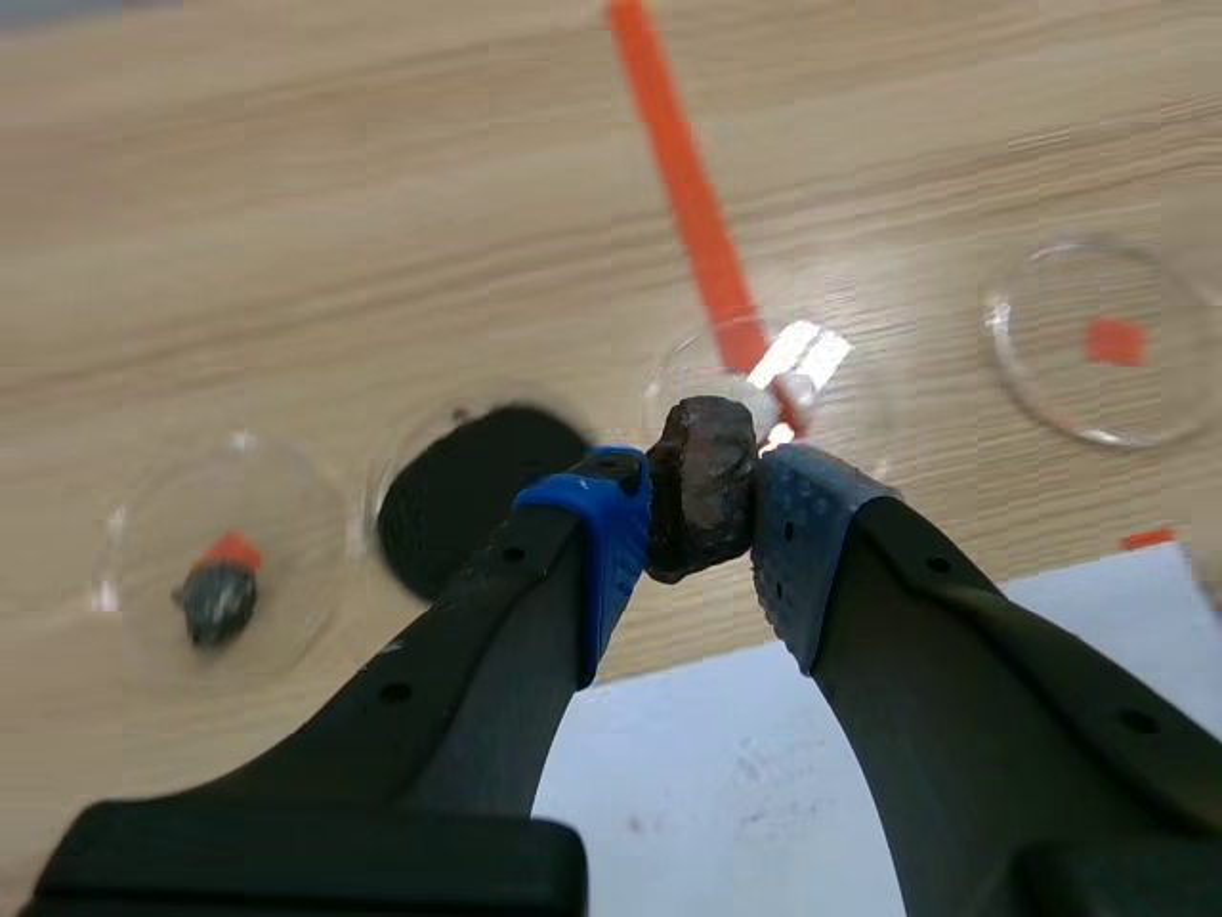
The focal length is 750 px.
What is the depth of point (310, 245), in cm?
31.7
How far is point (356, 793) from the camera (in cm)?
6.5
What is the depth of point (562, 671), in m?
0.12
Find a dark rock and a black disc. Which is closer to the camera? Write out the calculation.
Dark rock: at (707, 453), depth ~ 15.0 cm
Black disc: at (447, 501), depth ~ 27.0 cm
Comparison: 15.0 < 27.0
Closer: dark rock
